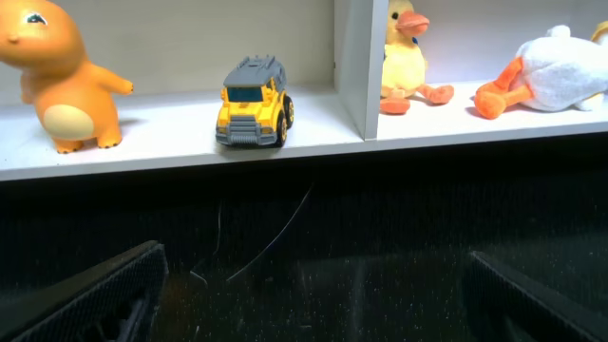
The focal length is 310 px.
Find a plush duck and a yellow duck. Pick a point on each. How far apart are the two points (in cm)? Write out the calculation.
Plush duck: at (554, 79), depth ≈ 30.4 cm
Yellow duck: at (404, 69), depth ≈ 34.7 cm
Difference across the image ≈ 13.7 cm
Depth difference = 34.7 − 30.4 = 4.3 cm
Straight-line distance = √(difference across the image² + depth difference²) = √(13.7² + 4.3²) = 14.4 cm
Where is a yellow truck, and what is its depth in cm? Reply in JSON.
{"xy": [256, 112], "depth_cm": 26.8}
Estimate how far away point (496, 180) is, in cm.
38.5
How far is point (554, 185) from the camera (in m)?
0.369
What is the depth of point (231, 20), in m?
0.415
